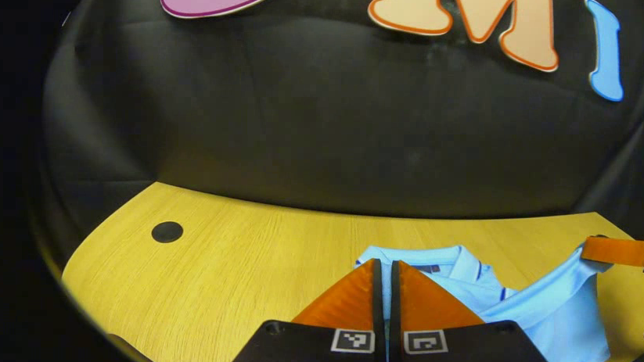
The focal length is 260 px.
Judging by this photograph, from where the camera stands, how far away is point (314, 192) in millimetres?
418

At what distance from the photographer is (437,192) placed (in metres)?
0.394

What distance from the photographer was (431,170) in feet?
1.212

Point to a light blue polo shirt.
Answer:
[556,321]

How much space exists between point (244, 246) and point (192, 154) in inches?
7.77

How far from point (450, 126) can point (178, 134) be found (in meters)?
0.447

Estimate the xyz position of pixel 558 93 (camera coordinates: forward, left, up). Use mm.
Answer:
(257, -392, 167)

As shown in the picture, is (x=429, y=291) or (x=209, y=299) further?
(x=209, y=299)

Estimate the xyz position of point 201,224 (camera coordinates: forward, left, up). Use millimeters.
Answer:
(388, 210, -86)

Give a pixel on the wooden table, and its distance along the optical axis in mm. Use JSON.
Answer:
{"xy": [242, 262], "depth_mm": 323}

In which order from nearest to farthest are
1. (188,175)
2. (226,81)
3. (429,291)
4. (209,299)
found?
(429,291) < (209,299) < (226,81) < (188,175)

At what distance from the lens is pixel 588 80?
0.735 ft

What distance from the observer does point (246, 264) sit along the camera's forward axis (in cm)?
31.9

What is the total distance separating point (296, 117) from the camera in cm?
34.4

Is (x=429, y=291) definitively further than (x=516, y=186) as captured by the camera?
No

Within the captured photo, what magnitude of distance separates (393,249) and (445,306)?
27.9cm

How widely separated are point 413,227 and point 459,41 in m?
0.356

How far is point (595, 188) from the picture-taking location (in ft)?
1.159

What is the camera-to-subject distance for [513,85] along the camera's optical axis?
27.1 cm
